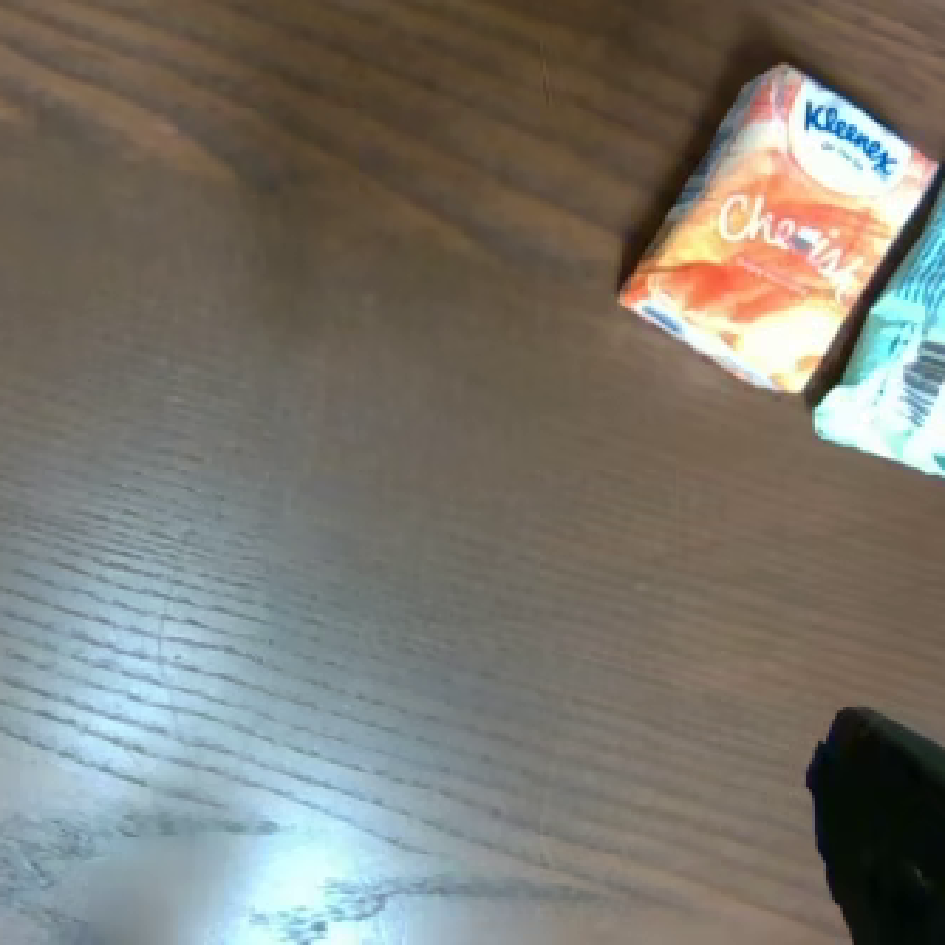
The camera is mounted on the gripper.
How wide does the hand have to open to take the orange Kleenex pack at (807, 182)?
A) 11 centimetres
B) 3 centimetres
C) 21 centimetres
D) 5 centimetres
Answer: D
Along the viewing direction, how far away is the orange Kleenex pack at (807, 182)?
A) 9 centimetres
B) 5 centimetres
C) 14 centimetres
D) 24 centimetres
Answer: D
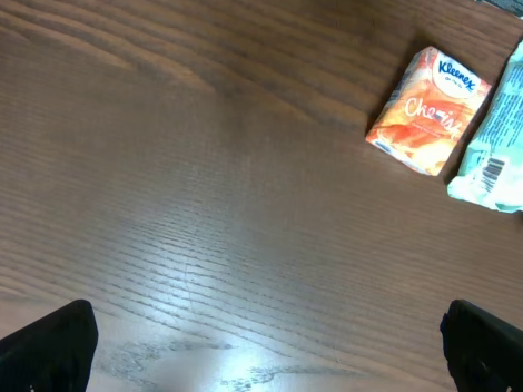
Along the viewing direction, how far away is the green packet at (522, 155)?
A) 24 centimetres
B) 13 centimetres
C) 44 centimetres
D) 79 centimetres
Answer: A
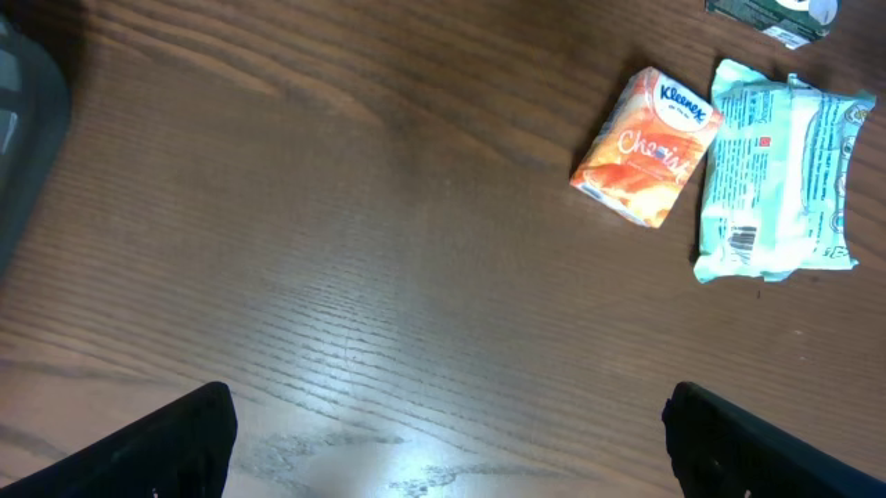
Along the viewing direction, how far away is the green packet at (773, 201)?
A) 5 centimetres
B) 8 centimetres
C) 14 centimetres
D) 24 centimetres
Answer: D
